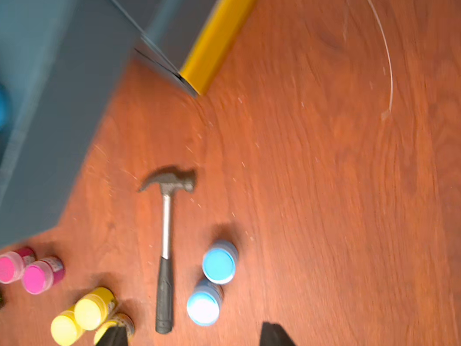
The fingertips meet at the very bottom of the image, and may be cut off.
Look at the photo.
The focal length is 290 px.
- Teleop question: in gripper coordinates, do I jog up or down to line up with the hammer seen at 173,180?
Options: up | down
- down
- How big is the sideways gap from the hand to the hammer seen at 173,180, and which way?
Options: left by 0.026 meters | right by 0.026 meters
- left by 0.026 meters
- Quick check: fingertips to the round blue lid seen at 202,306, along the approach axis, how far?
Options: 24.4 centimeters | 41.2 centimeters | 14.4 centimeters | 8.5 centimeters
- 14.4 centimeters
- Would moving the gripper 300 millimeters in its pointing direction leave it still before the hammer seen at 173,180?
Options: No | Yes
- No
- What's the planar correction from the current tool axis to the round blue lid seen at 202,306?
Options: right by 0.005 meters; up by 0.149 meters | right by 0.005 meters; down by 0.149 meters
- right by 0.005 meters; down by 0.149 meters
